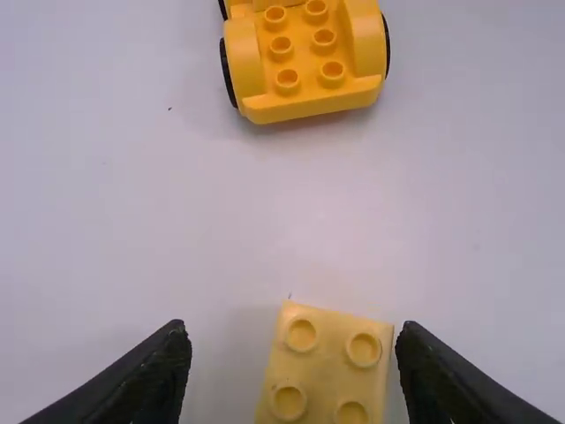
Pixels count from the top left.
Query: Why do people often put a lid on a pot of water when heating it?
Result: A lid keeps the heat in so that the water boils sooner.
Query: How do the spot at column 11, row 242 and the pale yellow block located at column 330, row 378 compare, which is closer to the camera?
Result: pale yellow block located at column 330, row 378
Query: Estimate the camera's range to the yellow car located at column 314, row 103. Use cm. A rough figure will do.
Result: 12
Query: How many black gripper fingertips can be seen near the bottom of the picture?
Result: There are two black gripper fingertips.
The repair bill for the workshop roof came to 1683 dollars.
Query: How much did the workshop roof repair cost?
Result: The repair cost 1683 dollars.
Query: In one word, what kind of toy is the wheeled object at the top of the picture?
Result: Car
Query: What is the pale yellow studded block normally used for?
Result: It is used for building things by clicking it together with other toy bricks.
